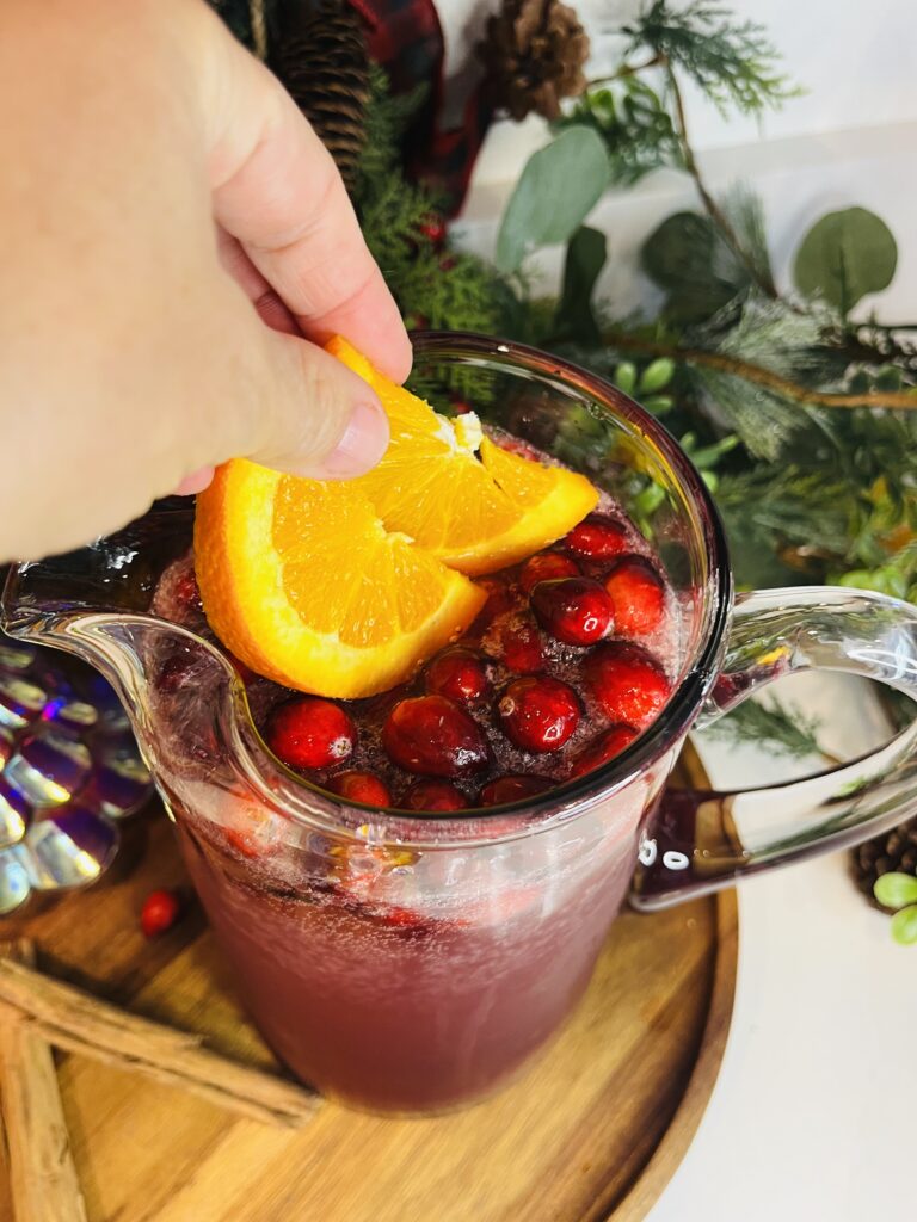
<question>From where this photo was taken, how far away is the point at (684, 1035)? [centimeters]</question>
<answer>Maybe 39.1 cm.</answer>
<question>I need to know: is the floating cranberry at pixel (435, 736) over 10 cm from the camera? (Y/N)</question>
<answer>Y</answer>
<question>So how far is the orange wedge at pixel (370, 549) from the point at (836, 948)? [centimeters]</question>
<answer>Approximately 17.2 cm.</answer>
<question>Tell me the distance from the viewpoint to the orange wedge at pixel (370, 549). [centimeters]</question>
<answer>The camera is 32.5 cm from the orange wedge at pixel (370, 549).</answer>
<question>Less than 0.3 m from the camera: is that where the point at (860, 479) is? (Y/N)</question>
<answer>N</answer>
